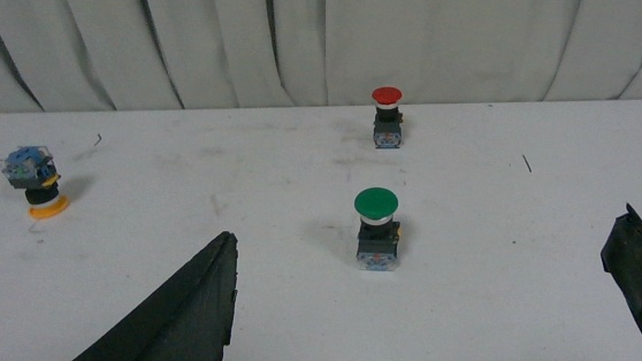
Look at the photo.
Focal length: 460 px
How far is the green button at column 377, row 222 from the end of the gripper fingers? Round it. roughly 12 inches
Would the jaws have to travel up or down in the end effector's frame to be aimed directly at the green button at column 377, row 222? down
